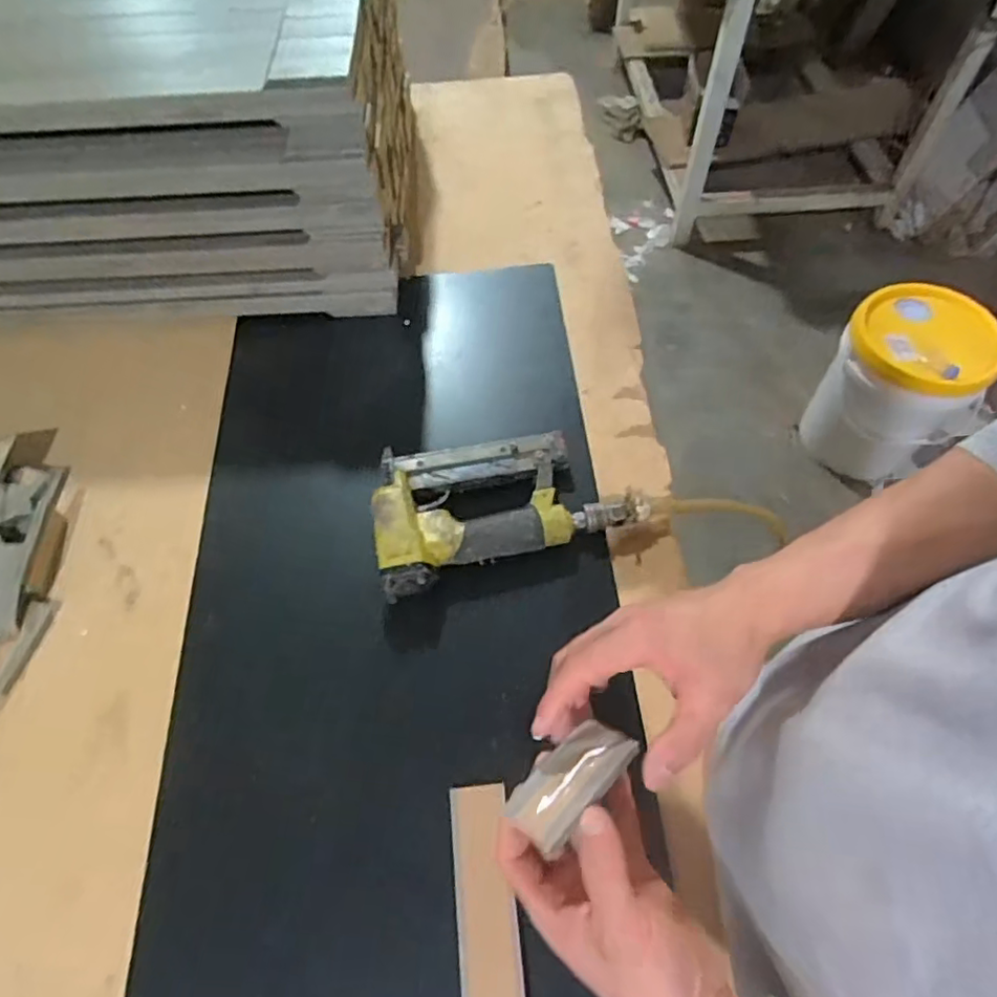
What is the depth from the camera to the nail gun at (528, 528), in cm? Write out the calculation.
Opposite edges: (382, 588), (649, 502)
Physical size across the view ≈ 25.8 cm
Apparent size = √((649 - 382)² + (588 - 502)²) = 281 px
Focal length ≈ 640 px
Depth = focal length × physical size / apparent size = 640 × 25.8 / 281 = 58.8 cm
